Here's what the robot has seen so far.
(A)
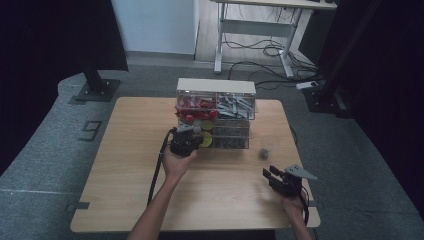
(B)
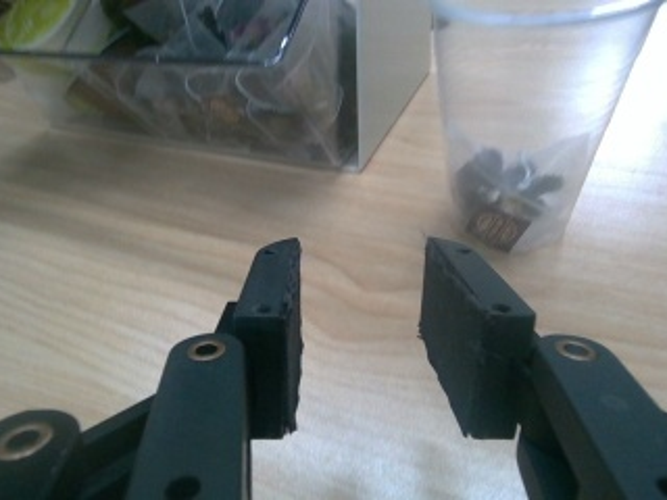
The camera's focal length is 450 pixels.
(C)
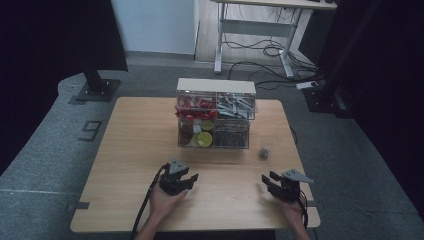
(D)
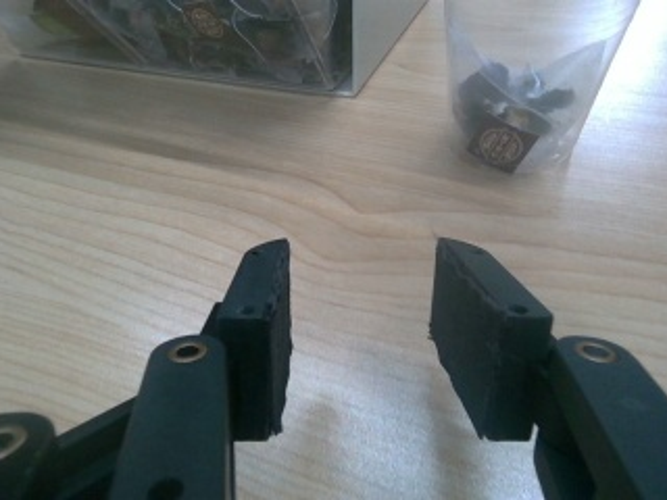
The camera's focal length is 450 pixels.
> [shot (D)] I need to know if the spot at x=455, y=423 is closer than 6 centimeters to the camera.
No
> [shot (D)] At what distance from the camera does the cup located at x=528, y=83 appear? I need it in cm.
Roughly 15.0 centimeters.
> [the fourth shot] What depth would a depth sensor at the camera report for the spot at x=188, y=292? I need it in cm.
Depth: 15.4 centimeters.
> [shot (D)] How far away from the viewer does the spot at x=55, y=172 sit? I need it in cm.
Around 21.2 centimeters.
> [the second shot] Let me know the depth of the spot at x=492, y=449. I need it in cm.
Looks like 13.2 centimeters.
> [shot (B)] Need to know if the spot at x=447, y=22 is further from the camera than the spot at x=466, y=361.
Yes
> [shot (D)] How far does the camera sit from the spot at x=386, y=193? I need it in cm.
17.5 centimeters or so.
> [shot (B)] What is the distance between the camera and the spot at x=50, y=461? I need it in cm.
5.0 centimeters from the camera.
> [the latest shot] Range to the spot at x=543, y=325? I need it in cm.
It's about 7.1 centimeters away.
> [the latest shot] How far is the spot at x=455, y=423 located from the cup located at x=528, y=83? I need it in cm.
approx 11.0 centimeters
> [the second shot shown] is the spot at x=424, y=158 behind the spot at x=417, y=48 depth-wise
No
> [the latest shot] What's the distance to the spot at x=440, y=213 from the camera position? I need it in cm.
Roughly 16.5 centimeters from the viewpoint.
